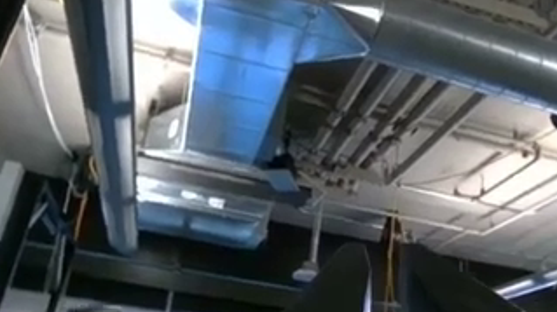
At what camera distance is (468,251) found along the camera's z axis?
4.90 m

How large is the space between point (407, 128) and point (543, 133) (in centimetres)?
84.8

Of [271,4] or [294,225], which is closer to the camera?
[271,4]

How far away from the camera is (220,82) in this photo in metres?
2.73

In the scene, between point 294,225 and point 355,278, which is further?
point 294,225

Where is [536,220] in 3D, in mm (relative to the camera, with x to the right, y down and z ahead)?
(2024, 504, 4200)

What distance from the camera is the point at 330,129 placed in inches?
143.70

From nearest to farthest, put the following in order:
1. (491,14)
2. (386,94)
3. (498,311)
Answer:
1. (498,311)
2. (491,14)
3. (386,94)

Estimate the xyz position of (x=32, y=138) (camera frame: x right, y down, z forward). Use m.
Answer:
(-1.796, -0.124, 4.385)

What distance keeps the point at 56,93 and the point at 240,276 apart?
85.17 inches

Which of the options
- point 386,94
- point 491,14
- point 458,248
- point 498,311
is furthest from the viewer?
point 458,248

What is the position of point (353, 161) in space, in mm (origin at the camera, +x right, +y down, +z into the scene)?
(540, 38, 3962)

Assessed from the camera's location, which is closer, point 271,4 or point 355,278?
point 355,278

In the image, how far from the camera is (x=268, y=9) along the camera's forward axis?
2232 millimetres

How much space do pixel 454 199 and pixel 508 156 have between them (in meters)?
0.68

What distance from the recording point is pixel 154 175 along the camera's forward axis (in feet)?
14.07

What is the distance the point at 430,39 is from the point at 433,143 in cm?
149.9

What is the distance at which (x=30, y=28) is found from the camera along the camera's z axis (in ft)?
10.81

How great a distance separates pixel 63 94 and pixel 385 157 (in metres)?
2.17

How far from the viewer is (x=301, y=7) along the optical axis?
2181 millimetres

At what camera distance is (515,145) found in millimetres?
3481

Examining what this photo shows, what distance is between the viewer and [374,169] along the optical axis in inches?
158.21

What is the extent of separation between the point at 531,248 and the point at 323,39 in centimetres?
329.7
